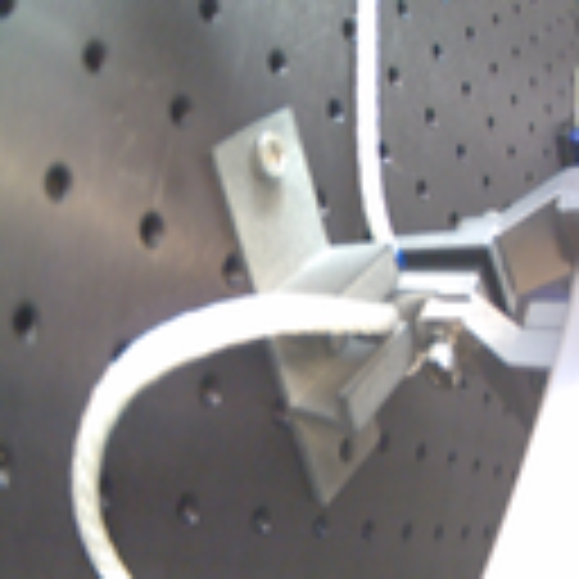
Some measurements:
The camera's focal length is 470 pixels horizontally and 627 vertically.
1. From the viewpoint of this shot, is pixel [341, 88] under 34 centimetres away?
Yes.
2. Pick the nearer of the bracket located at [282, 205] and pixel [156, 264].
Pixel [156, 264] is closest.
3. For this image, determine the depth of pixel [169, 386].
Approximately 11.6 centimetres.
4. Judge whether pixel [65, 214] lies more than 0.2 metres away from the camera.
No.
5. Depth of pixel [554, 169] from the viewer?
Depth: 27.3 centimetres.
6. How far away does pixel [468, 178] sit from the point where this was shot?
About 20.1 centimetres.
